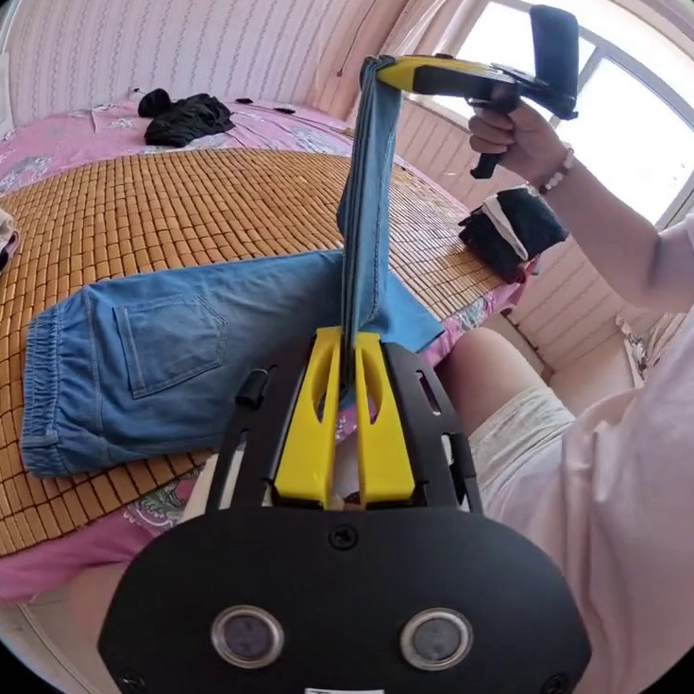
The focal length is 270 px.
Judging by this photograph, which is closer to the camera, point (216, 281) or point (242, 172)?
point (216, 281)

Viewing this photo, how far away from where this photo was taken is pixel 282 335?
1.174 ft

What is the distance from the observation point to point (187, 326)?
1.001 ft

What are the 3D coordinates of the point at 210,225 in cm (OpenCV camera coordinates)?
(-26.7, -23.0, 44.2)

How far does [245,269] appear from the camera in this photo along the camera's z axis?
398mm

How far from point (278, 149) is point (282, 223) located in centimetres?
50.9

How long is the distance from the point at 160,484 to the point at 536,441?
437 millimetres

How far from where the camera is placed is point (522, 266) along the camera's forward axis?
0.73m

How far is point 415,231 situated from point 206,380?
0.70 meters

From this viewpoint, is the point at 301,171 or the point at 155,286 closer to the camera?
the point at 155,286

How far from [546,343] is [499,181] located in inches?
45.88

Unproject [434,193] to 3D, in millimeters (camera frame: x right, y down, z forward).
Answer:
(428, -745, 1120)

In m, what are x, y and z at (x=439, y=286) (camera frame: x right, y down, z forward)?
(0.223, -0.144, 0.607)

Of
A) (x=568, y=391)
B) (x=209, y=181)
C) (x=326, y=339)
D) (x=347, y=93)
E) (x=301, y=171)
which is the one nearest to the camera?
(x=326, y=339)

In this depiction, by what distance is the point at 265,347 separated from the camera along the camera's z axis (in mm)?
337

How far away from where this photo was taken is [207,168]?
0.56m

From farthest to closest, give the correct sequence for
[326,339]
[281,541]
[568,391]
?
[568,391]
[326,339]
[281,541]

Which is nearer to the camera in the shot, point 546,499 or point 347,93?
point 546,499

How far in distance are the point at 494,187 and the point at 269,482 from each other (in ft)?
6.72

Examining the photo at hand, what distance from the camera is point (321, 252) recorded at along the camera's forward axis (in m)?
0.49

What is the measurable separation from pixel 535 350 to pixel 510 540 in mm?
2072

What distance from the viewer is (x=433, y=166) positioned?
1.65 metres

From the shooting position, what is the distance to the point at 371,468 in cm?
6.8
